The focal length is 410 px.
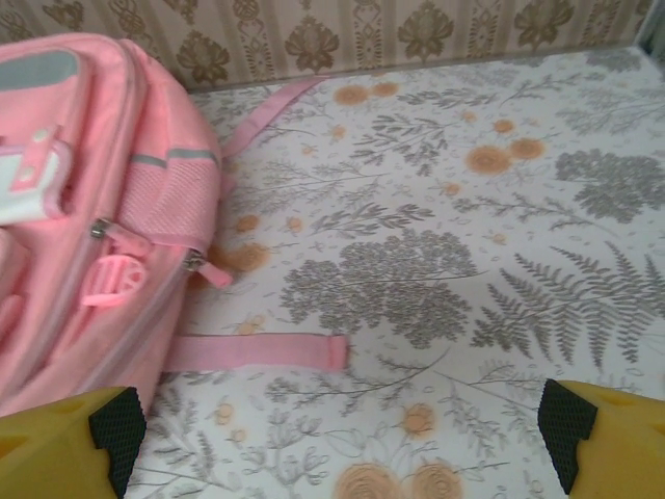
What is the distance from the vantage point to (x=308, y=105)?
0.471 metres

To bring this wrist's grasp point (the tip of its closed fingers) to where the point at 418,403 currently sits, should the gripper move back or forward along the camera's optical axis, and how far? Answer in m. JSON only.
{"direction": "forward", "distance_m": 0.171}

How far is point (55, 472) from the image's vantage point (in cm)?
6.7

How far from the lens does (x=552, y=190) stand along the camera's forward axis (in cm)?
35.7

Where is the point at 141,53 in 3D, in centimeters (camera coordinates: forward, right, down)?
(35.5, -17.1, -17.3)

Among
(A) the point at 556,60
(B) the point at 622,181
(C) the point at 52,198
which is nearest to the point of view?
(C) the point at 52,198

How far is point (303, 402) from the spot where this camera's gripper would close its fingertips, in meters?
0.193

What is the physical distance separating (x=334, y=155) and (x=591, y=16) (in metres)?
0.368

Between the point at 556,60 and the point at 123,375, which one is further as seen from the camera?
the point at 556,60

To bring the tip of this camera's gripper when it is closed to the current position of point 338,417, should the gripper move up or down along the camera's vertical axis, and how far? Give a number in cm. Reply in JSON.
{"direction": "down", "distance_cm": 7.4}

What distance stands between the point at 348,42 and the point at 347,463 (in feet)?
1.531

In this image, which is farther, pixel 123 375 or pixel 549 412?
pixel 123 375

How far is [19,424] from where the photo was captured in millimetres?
72

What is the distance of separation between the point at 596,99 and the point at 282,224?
356 millimetres

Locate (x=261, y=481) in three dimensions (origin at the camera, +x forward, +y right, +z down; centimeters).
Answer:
(24.7, -4.6, 14.3)

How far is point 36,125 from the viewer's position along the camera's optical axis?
31.0 cm

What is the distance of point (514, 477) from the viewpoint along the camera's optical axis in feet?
0.766

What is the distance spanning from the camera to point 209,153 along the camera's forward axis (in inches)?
13.02

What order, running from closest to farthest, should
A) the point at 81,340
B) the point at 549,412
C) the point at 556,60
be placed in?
1. the point at 549,412
2. the point at 81,340
3. the point at 556,60

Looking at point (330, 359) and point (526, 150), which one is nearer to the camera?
point (330, 359)

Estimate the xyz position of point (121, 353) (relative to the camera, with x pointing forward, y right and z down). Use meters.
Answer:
(0.242, -0.129, 0.063)

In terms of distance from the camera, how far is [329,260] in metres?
0.339

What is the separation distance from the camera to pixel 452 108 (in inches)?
17.30

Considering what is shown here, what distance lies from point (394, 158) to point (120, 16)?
37.1cm

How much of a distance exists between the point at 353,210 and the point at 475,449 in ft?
0.693

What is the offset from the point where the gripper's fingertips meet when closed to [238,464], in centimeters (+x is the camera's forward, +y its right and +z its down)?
(16.1, -6.3, 10.0)

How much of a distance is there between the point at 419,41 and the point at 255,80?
0.717 ft
